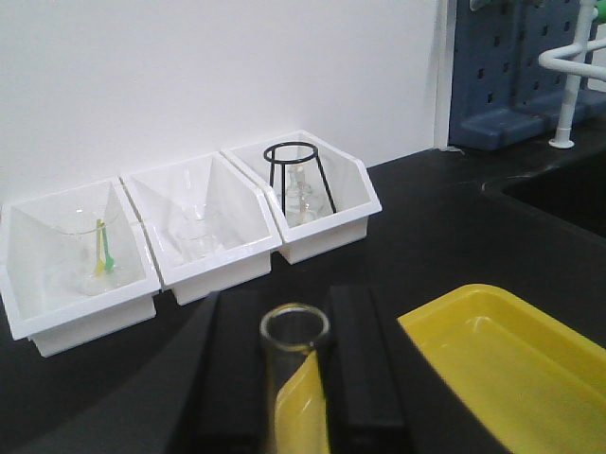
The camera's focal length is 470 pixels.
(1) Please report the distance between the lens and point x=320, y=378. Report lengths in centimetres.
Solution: roughly 9.8 cm
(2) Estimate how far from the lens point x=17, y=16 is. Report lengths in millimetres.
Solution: roughly 578 mm
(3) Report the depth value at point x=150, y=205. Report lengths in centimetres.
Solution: roughly 72.4 cm
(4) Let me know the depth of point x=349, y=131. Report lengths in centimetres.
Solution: roughly 88.2 cm
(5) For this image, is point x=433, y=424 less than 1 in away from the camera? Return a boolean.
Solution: false
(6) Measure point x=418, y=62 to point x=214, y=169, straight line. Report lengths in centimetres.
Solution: roughly 44.7 cm
